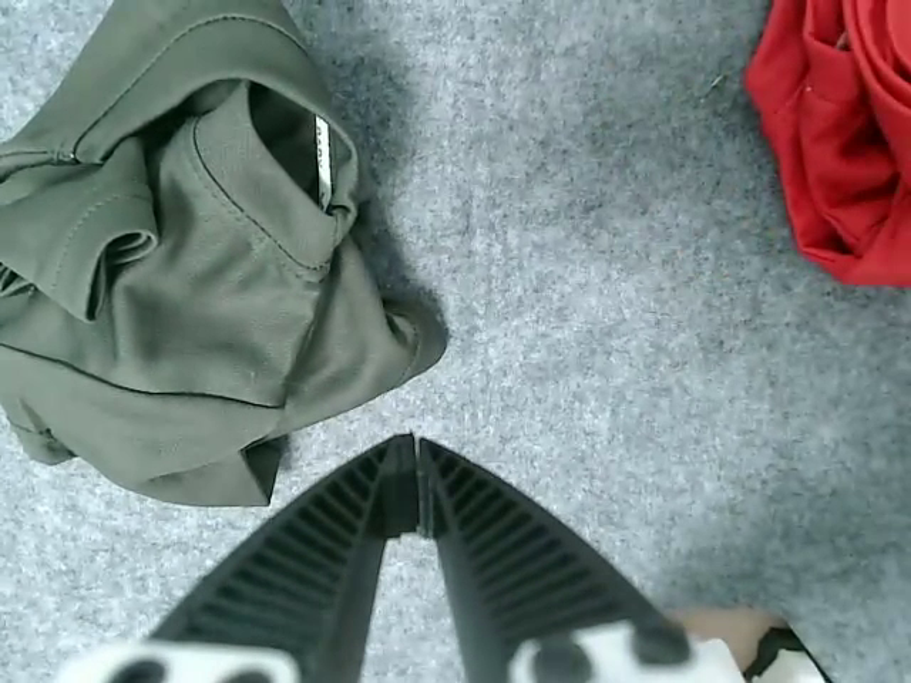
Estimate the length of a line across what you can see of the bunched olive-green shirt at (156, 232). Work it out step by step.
True size ≈ 15.4 cm
Endpoints: (73, 64), (275, 474)
Size in pixels = √((275 - 73)² + (474 - 64)²) = 457 px
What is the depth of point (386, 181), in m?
0.23
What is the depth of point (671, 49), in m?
0.21
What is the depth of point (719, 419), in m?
0.23
